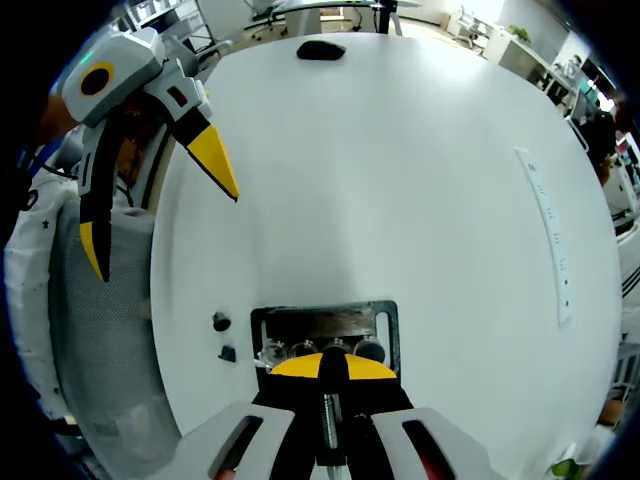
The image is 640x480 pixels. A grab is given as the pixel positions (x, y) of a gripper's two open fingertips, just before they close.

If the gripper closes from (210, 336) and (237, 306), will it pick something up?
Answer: Yes

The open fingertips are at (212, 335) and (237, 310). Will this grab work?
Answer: Yes

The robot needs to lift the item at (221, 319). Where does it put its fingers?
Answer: [[212, 337], [233, 304]]

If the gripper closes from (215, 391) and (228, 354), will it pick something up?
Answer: No

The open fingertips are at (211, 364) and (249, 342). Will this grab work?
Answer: Yes

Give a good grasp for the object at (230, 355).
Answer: [[222, 372], [237, 331]]

